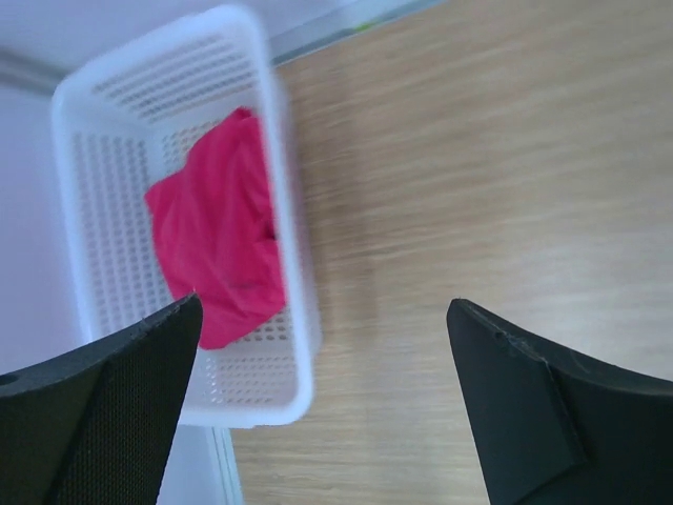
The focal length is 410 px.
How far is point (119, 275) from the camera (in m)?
0.444
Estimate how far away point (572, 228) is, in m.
0.344
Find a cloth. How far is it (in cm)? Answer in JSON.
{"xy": [211, 210], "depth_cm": 42.1}
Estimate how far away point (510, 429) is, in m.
0.101
